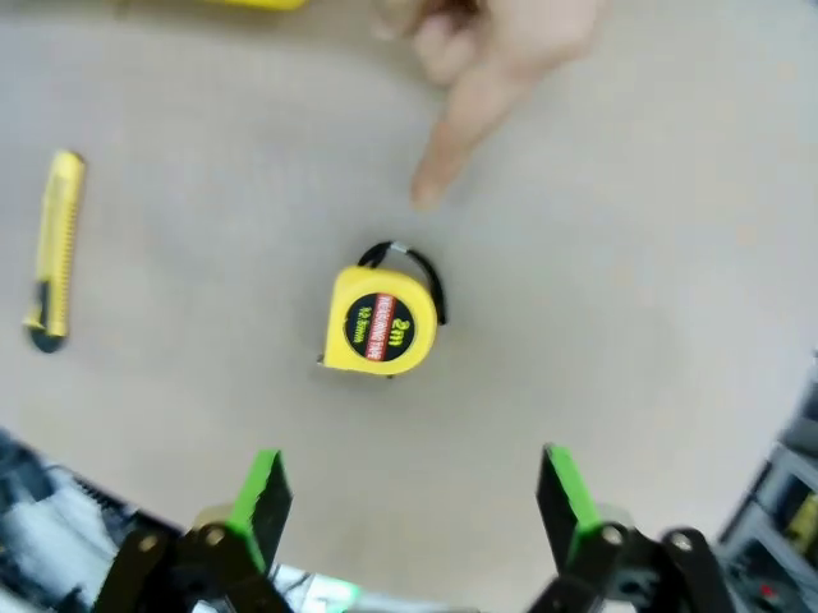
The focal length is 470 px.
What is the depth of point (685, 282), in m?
0.268
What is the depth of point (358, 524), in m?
0.307
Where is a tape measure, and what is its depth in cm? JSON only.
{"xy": [387, 316], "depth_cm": 24.7}
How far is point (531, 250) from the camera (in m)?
0.262
